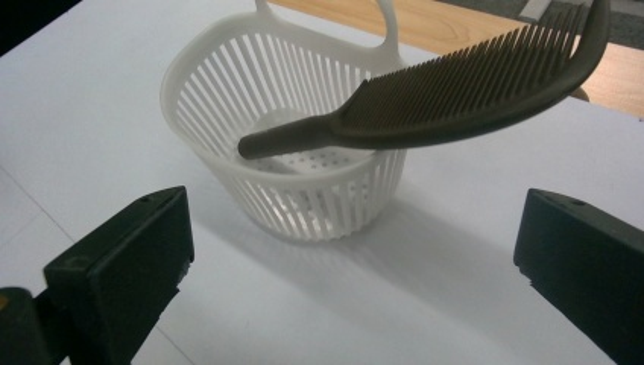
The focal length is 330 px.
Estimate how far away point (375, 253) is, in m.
0.21
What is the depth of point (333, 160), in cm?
24.8
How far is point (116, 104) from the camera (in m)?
0.32
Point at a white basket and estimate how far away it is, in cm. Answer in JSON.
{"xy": [262, 73], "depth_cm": 23.6}
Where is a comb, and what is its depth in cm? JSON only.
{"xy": [445, 101], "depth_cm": 11.8}
